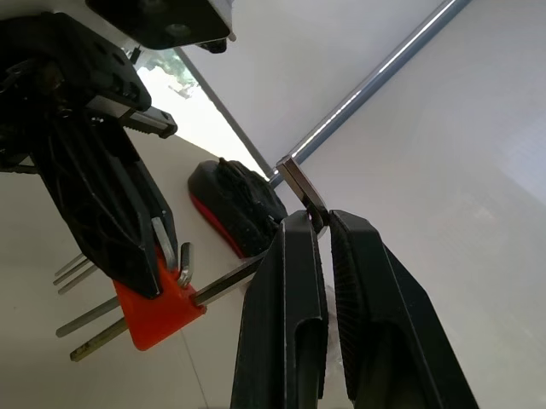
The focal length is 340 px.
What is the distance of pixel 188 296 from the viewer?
0.109 meters

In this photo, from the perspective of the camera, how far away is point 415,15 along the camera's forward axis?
2.751 feet

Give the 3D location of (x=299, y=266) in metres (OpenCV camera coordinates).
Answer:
(0.006, 0.013, 0.068)

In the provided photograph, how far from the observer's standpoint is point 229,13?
121 mm

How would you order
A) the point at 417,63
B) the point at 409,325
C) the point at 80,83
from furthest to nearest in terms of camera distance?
the point at 417,63, the point at 80,83, the point at 409,325

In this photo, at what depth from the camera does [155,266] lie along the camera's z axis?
0.105 metres

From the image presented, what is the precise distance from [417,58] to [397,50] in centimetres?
5.3

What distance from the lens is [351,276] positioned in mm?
69

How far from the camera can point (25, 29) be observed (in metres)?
0.100

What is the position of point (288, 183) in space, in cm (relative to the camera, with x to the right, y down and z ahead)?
(0.6, -0.6, 10.6)

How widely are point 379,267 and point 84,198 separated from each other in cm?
8.9

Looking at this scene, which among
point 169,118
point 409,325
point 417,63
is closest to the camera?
point 409,325

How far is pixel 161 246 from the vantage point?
111mm

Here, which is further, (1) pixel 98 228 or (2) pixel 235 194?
(2) pixel 235 194

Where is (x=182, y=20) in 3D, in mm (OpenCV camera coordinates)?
(-30, -64, 116)

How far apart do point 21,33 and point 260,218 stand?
1.498 ft

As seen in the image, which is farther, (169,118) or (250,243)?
(250,243)

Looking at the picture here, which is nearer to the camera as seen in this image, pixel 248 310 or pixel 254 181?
pixel 248 310

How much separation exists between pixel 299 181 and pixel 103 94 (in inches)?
2.85

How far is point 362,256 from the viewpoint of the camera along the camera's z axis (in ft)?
0.233

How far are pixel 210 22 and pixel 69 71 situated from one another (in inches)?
1.93

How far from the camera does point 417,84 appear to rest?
2.693ft

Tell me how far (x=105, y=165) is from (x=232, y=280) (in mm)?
56
